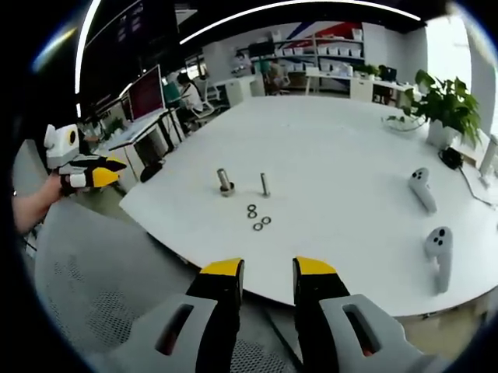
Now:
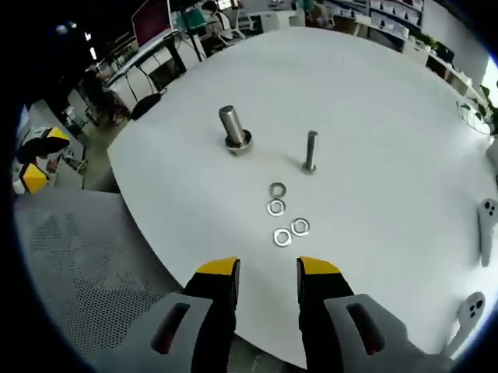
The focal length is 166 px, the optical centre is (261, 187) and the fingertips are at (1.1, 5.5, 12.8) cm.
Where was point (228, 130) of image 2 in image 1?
[222, 182]
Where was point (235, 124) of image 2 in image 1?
[225, 178]
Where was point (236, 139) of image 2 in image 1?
[226, 186]
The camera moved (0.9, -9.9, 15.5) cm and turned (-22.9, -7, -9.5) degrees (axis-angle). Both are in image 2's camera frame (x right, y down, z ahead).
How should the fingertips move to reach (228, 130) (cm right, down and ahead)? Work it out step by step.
In image 1: (222, 182)
Lens distortion: small
Corrected for the turn = (222, 182) rotated by (22.9, 7, 9.5) degrees = (247, 107)
Parallax in y = 107 - 130 = -23 px
Pixels from centre = 107 - 187 = -80 px
Depth = (focal length * move down - pixels from centre * move ahead) / parallax = (166 * (-9.9) - (-80) * 15.5) / (-23) = (-1643.4 - (-1240)) / (-23) = -403.4 / (-23) = 17.5 cm
Right of the camera: about -3.7 cm
Down from the camera: about -6.3 cm
From the fingertips = (right, down, depth) - fingertips = (-3.7, -6.3, 17.5) - (1.1, 5.5, 12.8) = (-4.8, -11.8, 4.7) cm
Between the fingers? no
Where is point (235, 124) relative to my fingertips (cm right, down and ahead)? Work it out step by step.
In image 1: (225, 178)
Lens distortion: too large to triangulate
Estimated depth: about 17.7 cm
Right of the camera: about -3.0 cm
Down from the camera: about -7.2 cm
From the fingertips = (right, down, depth) - fingertips = (-3.0, -7.2, 17.7) - (1.1, 5.5, 12.8) = (-4.1, -12.7, 4.9) cm
Between the fingers? no
